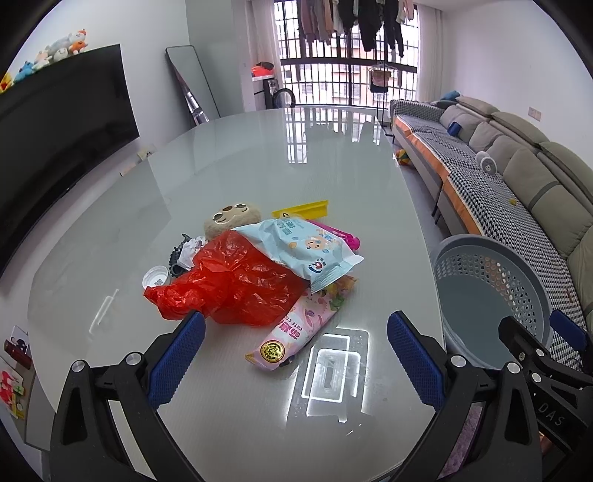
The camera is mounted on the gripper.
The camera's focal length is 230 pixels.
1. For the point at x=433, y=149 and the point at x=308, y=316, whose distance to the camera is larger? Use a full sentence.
In terms of distance to the camera, between the point at x=433, y=149 and the point at x=308, y=316 the larger belongs to the point at x=433, y=149.
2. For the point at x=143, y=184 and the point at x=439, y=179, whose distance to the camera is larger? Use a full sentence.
In terms of distance to the camera, between the point at x=143, y=184 and the point at x=439, y=179 the larger belongs to the point at x=439, y=179.
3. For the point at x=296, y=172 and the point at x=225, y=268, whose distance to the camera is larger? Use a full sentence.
In terms of distance to the camera, between the point at x=296, y=172 and the point at x=225, y=268 the larger belongs to the point at x=296, y=172.
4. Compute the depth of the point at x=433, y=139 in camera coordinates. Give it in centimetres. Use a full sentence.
Looking through the camera, the point at x=433, y=139 is about 145.1 centimetres away.
